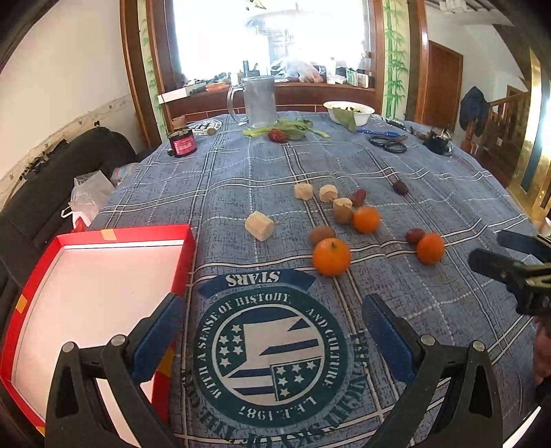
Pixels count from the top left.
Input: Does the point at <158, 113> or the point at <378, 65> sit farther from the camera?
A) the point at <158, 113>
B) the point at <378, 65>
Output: A
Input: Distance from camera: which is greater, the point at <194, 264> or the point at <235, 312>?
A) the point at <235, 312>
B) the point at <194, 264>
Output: B
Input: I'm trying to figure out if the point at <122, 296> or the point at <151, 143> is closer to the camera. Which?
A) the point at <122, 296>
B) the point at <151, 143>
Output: A
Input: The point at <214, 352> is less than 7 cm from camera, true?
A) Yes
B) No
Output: B
